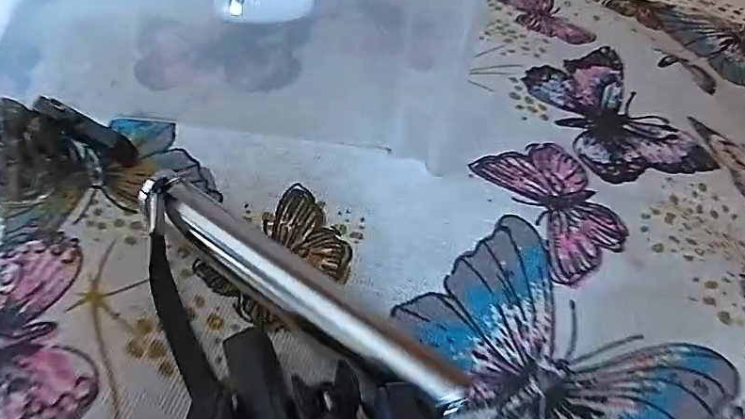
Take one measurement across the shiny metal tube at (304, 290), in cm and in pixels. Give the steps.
True size: about 1.4 cm
Opposite edges: (286, 318), (318, 271)
Size in pixels = sqrt((318 - 286)^2 + (318 - 271)^2) = 57 px
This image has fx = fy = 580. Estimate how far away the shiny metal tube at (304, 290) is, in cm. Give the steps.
Distance = focal length * true size / size in pixels = 580 * 1.4 / 57 = 14.2 cm
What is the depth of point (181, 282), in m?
0.15
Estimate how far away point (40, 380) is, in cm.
13.5
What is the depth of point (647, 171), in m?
0.18
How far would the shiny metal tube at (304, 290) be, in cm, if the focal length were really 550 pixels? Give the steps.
Distance = focal length * true size / size in pixels = 550 * 1.4 / 57 = 13.5 cm
